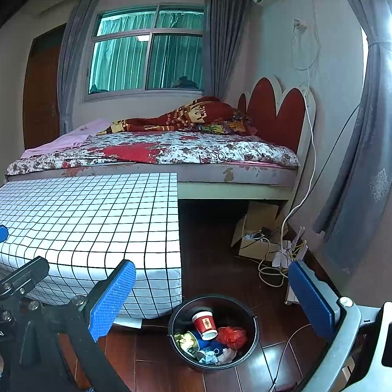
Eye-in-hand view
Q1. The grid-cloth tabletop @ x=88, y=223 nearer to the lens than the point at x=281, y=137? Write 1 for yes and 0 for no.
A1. 1

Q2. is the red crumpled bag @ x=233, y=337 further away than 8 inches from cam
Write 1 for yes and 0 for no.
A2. 1

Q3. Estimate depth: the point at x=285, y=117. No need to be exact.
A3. around 106 centimeters

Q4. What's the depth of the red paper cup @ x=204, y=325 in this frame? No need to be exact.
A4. around 46 centimeters

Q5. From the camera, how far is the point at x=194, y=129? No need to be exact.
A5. around 158 centimeters

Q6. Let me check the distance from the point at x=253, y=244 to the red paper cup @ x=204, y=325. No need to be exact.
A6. around 55 centimeters

